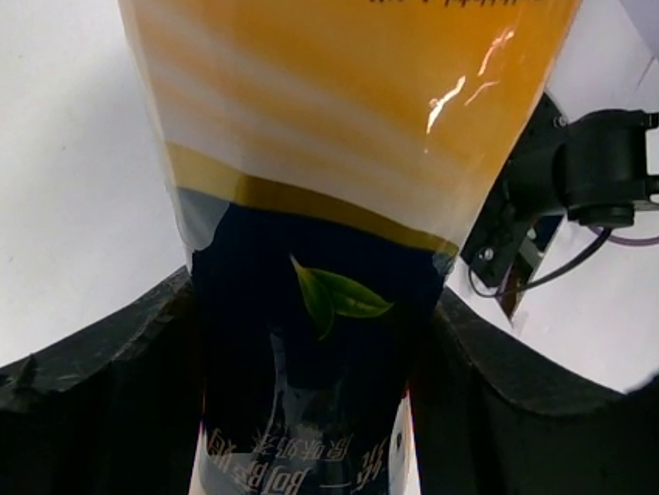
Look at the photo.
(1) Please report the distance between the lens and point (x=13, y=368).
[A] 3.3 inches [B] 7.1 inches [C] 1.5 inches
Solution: [A] 3.3 inches
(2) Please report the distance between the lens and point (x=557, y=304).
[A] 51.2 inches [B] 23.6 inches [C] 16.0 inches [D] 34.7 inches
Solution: [B] 23.6 inches
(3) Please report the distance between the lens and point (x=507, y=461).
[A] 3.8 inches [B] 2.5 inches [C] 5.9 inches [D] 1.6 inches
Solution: [B] 2.5 inches
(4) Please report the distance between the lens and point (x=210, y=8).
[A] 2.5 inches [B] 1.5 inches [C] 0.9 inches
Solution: [A] 2.5 inches
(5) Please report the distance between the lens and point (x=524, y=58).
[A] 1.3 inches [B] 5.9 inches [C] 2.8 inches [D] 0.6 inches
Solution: [C] 2.8 inches
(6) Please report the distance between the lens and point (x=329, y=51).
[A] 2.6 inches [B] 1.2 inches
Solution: [A] 2.6 inches
